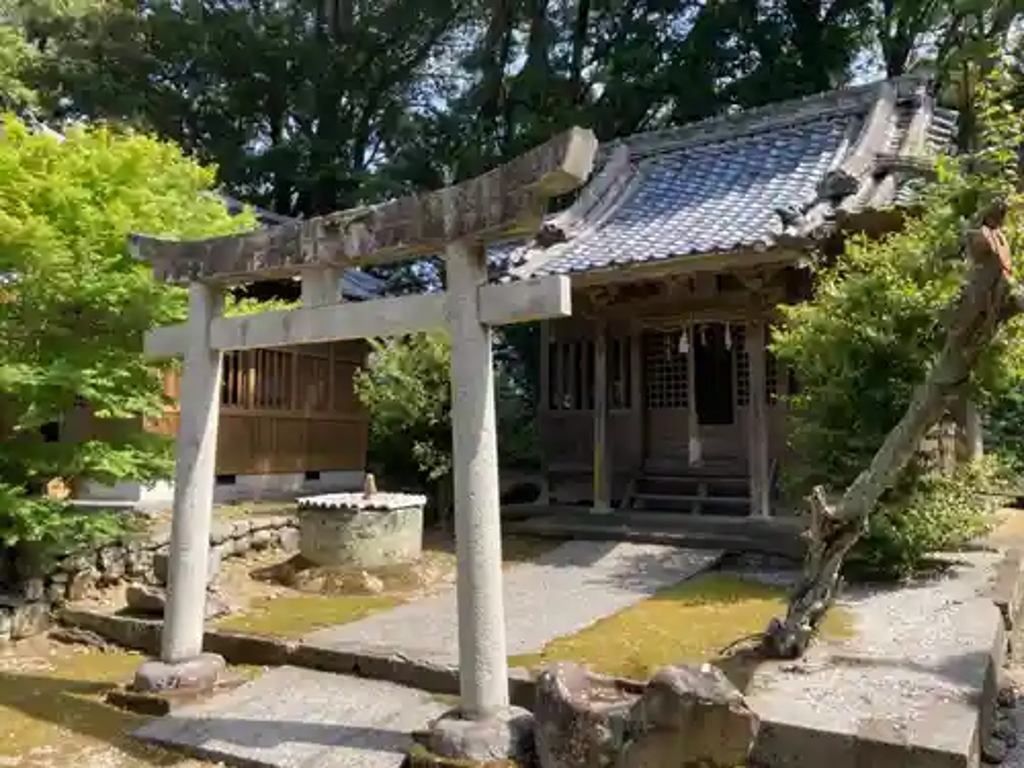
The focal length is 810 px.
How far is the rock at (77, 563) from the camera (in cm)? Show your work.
Edges: (60, 568), (99, 556)
Real size ≈ 42.8 cm
Apparent size = √((99 - 60)² + (568 - 556)²) = 41 px
Depth = focal length × real size / apparent size = 810 × 42.8 / 41 = 845.6 cm
